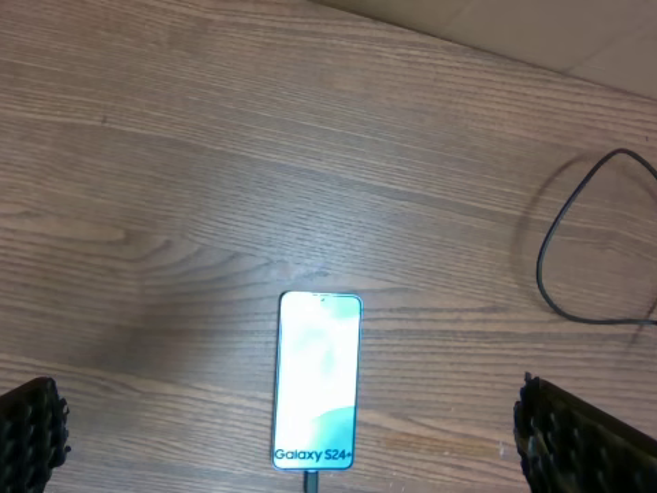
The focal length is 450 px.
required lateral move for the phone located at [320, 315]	right
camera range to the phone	0.403 meters
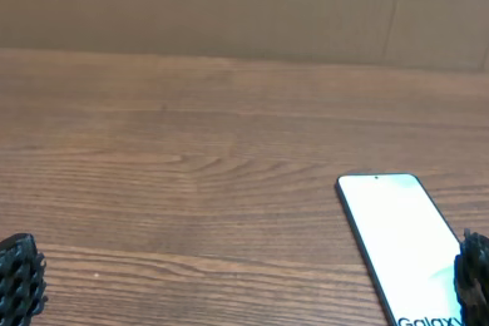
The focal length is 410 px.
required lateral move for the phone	right
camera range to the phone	0.303 meters
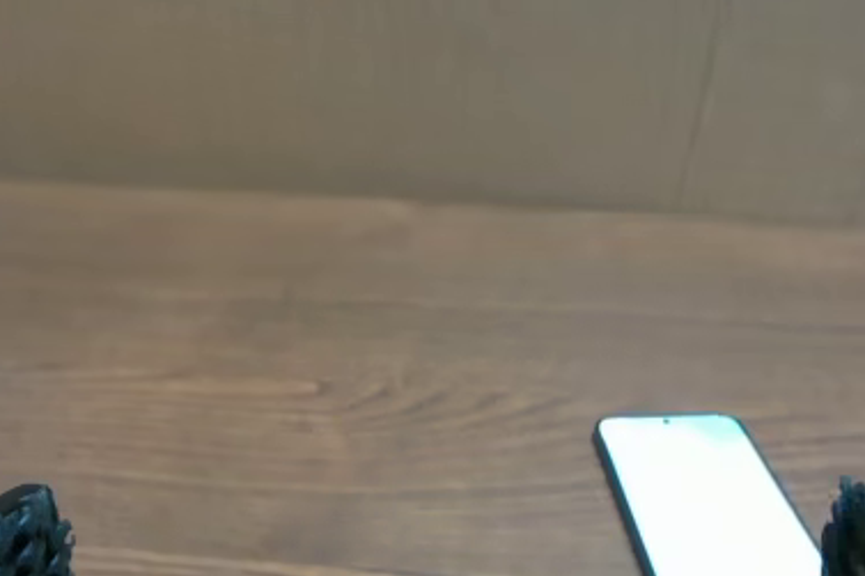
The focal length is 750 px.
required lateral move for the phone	right
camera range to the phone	0.314 meters
